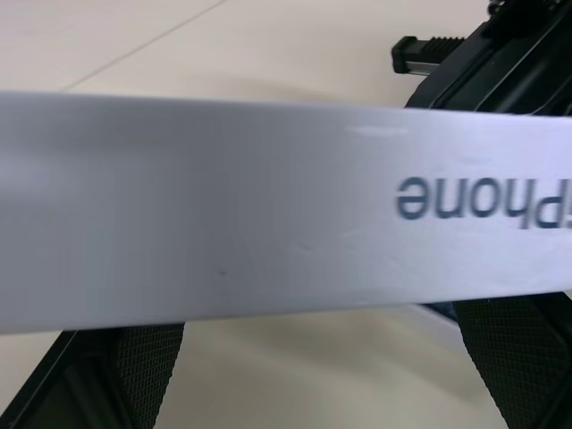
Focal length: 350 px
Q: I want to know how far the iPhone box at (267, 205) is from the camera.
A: The distance from the camera to the iPhone box at (267, 205) is 5.3 cm.
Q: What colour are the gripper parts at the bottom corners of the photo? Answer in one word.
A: Black
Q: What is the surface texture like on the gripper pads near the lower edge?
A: They have a fine, grid-like texture.
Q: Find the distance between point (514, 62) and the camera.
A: The depth of point (514, 62) is 9.0 cm.
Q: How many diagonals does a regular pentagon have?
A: Five
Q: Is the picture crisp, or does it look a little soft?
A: It looks a little soft, with some blur on the lettering and the background.
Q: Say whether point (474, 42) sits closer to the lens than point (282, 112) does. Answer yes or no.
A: No.
